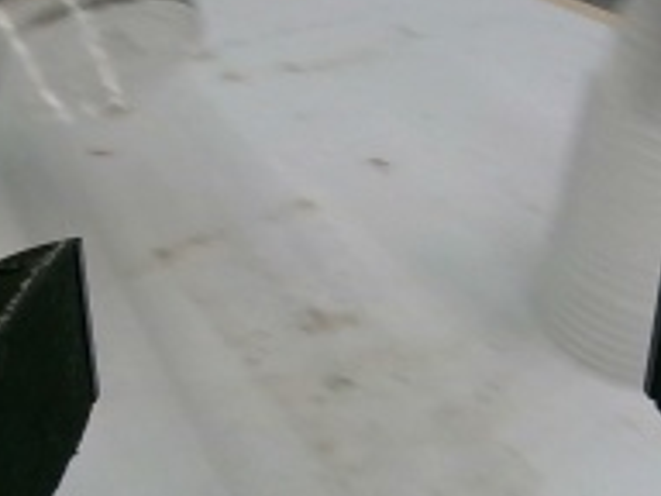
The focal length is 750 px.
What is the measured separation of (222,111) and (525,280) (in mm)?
194

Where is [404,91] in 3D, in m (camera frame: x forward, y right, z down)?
(0.429, 0.042, -0.089)

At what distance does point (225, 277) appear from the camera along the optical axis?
0.951 feet

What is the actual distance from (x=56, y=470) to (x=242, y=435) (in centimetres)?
14.6

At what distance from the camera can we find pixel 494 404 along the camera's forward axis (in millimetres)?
242

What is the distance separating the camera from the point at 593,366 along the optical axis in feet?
0.833

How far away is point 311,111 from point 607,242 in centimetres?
21.1

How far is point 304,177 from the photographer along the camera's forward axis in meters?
0.351

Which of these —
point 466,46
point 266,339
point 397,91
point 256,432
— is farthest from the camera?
point 466,46

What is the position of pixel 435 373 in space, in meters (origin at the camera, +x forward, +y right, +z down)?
(0.252, 0.035, 0.042)

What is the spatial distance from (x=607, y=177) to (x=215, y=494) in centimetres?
14.7

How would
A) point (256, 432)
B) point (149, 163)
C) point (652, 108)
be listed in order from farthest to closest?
point (149, 163) > point (256, 432) > point (652, 108)

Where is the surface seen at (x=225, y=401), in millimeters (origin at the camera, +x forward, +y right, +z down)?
(239, -34, 49)

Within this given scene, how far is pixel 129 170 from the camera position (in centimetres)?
35.2

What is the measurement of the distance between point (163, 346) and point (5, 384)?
18.7 cm

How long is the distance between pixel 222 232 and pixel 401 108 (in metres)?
0.145

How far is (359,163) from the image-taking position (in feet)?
1.187

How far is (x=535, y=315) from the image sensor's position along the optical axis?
0.907 feet

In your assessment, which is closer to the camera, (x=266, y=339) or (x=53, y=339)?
(x=53, y=339)

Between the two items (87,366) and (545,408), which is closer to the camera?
(87,366)

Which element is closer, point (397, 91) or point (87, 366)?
point (87, 366)

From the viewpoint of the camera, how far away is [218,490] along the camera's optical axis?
0.698 ft

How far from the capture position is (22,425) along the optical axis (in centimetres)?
7.7
